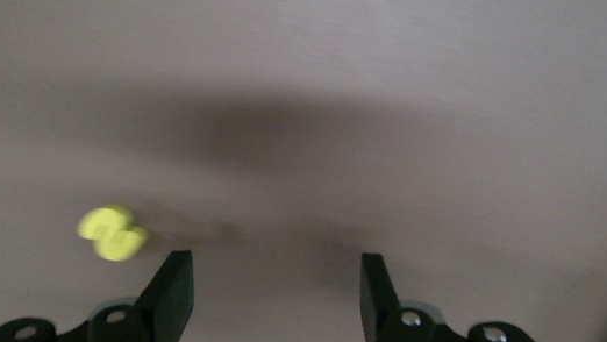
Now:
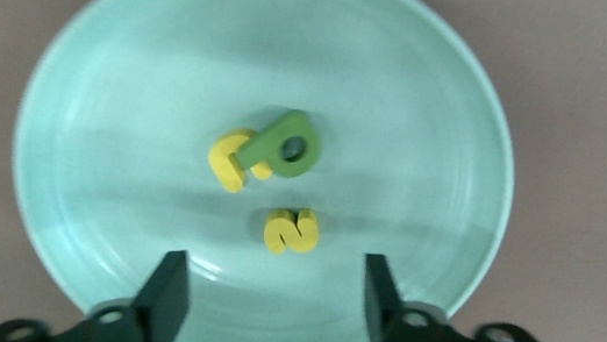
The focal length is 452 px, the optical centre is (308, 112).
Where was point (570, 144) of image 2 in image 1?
out of view
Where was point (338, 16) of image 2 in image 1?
out of view
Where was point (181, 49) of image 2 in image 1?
out of view
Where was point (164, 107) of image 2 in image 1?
out of view
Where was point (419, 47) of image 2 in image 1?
out of view
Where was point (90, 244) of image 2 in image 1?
out of view
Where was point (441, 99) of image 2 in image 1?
out of view
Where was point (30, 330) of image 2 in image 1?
on the gripper
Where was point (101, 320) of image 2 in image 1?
on the gripper
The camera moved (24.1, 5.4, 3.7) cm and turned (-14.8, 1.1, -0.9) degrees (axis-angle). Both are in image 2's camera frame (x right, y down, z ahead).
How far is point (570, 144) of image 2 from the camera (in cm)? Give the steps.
Match in image 1: out of view, so can't triangulate
Depth by eye ≈ 19.7 cm
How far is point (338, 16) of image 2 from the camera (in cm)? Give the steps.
Match in image 1: out of view, so can't triangulate
Depth by eye ≈ 17.4 cm
